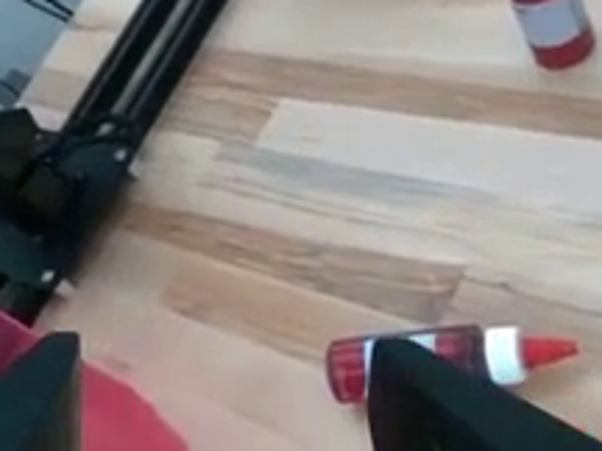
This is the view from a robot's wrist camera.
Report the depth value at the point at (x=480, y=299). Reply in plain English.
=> Around 51.0 cm.
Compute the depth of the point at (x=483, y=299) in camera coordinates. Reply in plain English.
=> Depth: 50.9 cm.
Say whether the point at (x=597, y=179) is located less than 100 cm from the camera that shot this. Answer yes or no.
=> Yes.
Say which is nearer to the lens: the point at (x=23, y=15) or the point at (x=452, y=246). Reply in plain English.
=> The point at (x=452, y=246) sits closer.
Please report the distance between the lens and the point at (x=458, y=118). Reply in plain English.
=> Roughly 58.2 cm.
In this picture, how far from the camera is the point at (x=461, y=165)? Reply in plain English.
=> Estimated at 56.2 cm.
